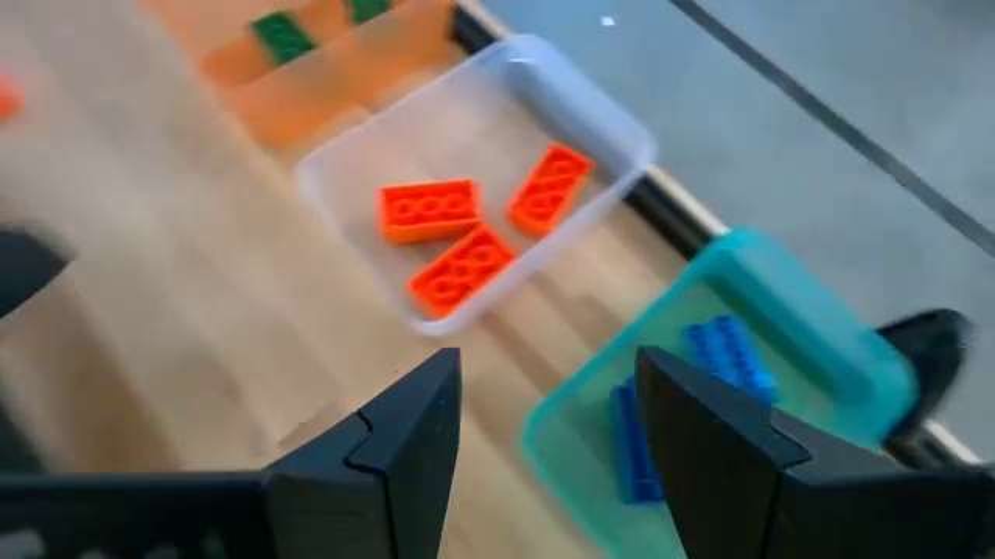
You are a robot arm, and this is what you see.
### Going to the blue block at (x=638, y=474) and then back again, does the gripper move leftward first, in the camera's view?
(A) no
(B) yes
(A)

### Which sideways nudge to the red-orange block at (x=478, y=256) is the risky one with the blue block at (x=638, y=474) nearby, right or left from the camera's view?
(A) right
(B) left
(A)

